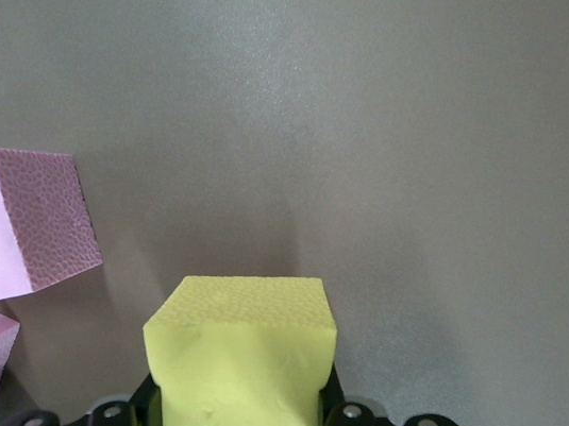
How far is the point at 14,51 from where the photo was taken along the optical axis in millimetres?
210

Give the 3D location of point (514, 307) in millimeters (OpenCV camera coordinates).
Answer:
(119, 49, 214)

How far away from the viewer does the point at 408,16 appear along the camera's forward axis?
0.20 meters

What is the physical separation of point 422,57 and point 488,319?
0.448ft

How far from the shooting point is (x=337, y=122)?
20.8cm

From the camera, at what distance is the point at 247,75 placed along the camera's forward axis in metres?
0.21

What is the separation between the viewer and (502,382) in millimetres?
217

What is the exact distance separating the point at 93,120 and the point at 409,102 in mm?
161

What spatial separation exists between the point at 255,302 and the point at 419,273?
0.11 m

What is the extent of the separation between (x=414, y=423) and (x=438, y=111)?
5.93 inches

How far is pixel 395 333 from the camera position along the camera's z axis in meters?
0.22

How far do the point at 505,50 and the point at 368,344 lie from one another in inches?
6.32

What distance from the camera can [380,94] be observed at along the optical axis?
0.677ft

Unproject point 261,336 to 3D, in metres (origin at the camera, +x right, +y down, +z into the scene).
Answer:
(-0.007, 0.036, 0.120)

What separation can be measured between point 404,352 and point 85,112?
209 mm

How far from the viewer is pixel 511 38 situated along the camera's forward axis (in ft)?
0.66

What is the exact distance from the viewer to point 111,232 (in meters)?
0.22

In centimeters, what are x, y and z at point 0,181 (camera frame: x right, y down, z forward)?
(-11.2, -1.3, 15.8)
